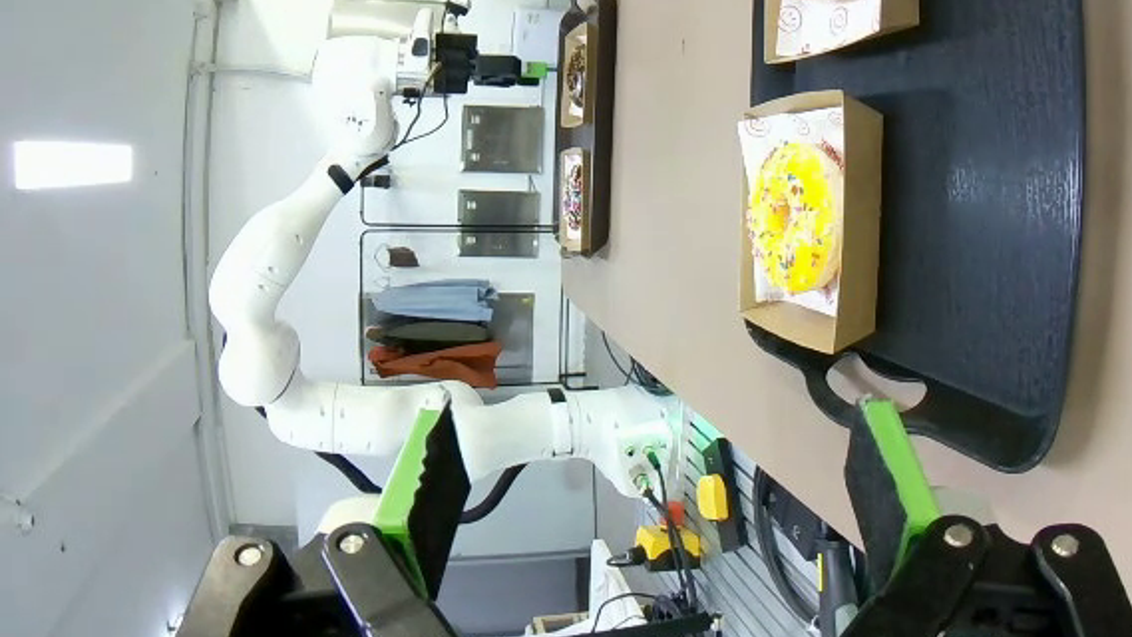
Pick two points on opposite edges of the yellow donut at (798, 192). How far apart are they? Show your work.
Real span ≈ 8.7 cm
Opposite edges: (795, 144), (795, 291)
Span in pixels = 291 - 144 = 147 px
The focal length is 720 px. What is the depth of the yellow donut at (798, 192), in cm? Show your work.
Distance from the camera = focal length · real span / span in pixels = 720 · 8.7 / 147 = 42.6 cm
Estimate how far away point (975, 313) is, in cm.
31.6
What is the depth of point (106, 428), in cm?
233.6
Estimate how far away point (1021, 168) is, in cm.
28.9
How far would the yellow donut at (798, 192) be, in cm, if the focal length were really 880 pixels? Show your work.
Distance from the camera = focal length · real span / span in pixels = 880 · 8.7 / 147 = 52.1 cm
